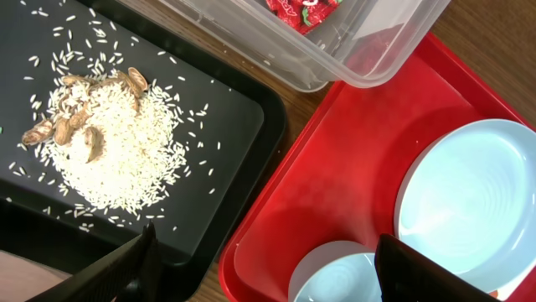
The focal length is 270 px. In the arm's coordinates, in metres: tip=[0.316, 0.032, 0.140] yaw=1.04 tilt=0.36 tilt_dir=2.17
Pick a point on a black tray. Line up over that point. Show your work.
Black tray: at (45, 239)
Where the gripper would land: (241, 170)
Gap right in the picture ≈ -0.150 m
Gap up in the picture ≈ -0.049 m
Picture right, in the arm's axes = (cos(yaw), sin(yaw)) = (cos(1.04), sin(1.04)) = (0.506, 0.862)
Picture up, in the arm's axes = (-sin(yaw), cos(yaw)) = (-0.862, 0.506)
Move = gap right × picture right + gap up × picture up = -0.150 × (0.506, 0.862) + (-0.049) × (-0.862, 0.506) = (-0.034, -0.154) m
Goal = tip + move = (0.316, 0.032) + (-0.034, -0.154) = (0.282, -0.122) m
Distance to move = √((-0.034)² + (-0.154)²) = 0.158 m
Already lined up (within 0.02 m)? 0.158 ≥ 0.02, so no
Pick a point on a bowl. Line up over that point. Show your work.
Bowl: at (333, 275)
Where the gripper would land: (241, 170)
Gap right in the picture ≈ 0.092 m
Gap up in the picture ≈ -0.112 m
Picture right, in the arm's axes = (cos(yaw), sin(yaw)) = (cos(1.04), sin(1.04)) = (0.506, 0.862)
Picture up, in the arm's axes = (-sin(yaw), cos(yaw)) = (-0.862, 0.506)
Move = gap right × picture right + gap up × picture up = 0.092 × (0.506, 0.862) + (-0.112) × (-0.862, 0.506) = (0.143, 0.023) m
Goal = tip + move = (0.316, 0.032) + (0.143, 0.023) = (0.459, 0.055) m
Distance to move = √(0.143² + 0.023²) = 0.145 m
Already lined up (within 0.02 m)? 0.145 ≥ 0.02, so no
